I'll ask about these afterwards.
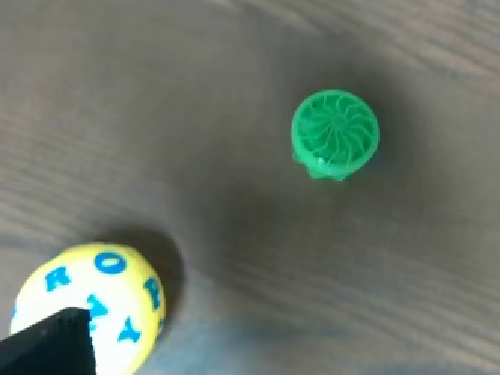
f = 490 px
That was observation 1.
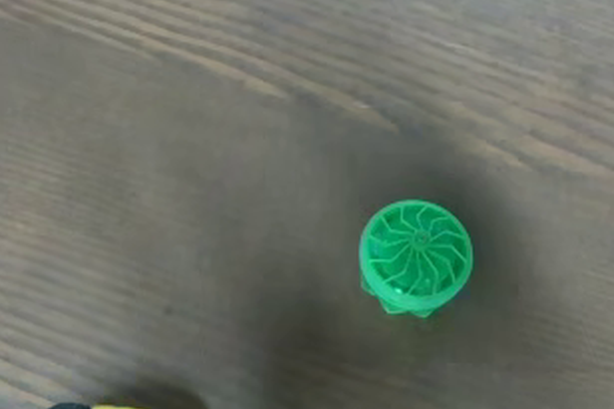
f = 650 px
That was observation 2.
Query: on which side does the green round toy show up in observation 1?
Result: right
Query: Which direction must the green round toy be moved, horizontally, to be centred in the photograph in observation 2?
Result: left
